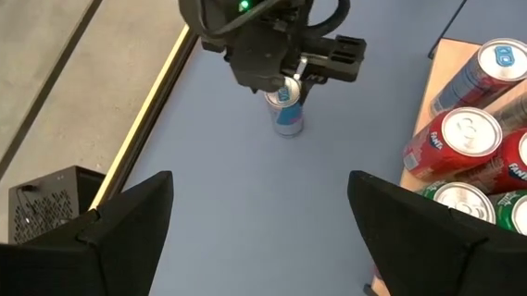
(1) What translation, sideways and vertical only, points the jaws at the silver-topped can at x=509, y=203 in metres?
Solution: 0.258 right and 0.107 down
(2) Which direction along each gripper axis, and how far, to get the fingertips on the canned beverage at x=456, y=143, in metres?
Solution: 0.224 right, 0.062 down and 0.194 forward
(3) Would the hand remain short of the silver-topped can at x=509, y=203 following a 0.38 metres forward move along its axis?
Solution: nope
